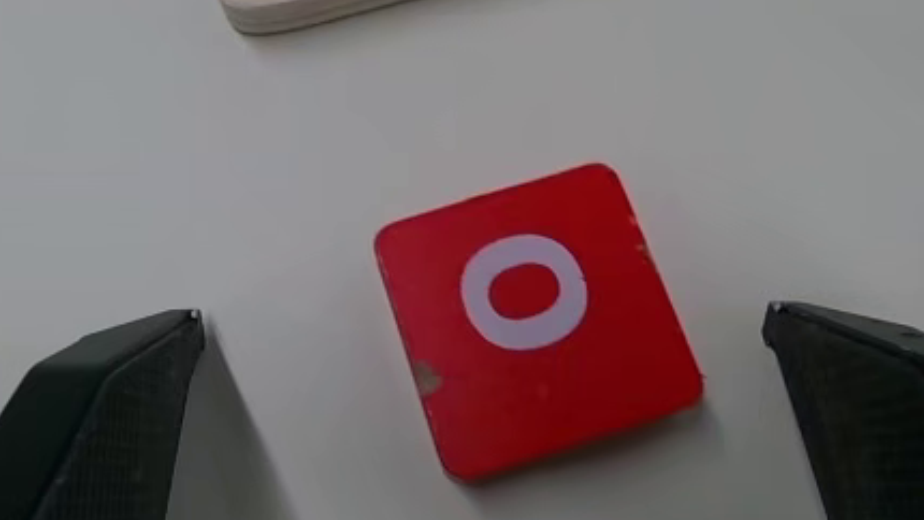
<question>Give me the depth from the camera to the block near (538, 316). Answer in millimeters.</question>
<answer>Roughly 94 millimeters.</answer>
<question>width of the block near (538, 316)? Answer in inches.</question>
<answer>Roughly 1.2 inches.</answer>
